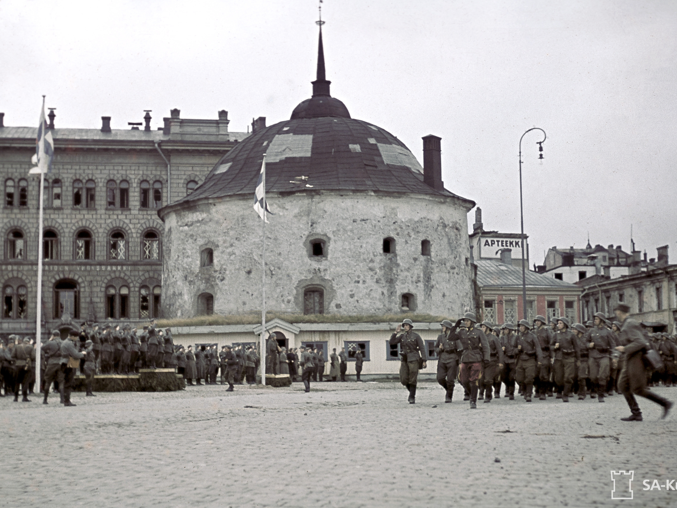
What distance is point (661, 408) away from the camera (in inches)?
657

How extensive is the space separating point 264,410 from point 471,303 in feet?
110

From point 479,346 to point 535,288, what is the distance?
52.5 metres

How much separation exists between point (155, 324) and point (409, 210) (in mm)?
14152

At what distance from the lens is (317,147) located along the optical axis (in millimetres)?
49446

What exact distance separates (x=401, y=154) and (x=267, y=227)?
31.7 feet

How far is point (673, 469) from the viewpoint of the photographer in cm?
845

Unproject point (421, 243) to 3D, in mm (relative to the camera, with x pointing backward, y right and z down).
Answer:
(-47524, 4321, -540)

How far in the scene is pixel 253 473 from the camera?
8870 millimetres

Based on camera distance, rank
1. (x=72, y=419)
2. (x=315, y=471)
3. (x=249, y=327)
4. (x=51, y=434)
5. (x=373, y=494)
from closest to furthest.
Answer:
(x=373, y=494), (x=315, y=471), (x=51, y=434), (x=72, y=419), (x=249, y=327)

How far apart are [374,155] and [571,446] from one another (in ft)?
130

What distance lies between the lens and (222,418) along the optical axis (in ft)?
52.5

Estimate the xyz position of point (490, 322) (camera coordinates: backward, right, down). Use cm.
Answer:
(-2601, 432, 195)

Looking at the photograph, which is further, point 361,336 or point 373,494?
point 361,336

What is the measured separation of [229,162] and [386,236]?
10.9 meters

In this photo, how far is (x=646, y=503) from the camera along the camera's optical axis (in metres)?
6.94

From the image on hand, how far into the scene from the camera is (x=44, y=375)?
2410 cm

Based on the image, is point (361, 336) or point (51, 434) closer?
point (51, 434)

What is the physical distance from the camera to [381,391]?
27.4 meters

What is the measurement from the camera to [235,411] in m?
17.7

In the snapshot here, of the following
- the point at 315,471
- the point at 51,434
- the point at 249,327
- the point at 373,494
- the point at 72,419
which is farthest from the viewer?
the point at 249,327

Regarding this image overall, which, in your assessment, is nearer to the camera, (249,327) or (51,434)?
(51,434)

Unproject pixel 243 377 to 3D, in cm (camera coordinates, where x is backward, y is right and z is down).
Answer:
(-3594, -377, 489)
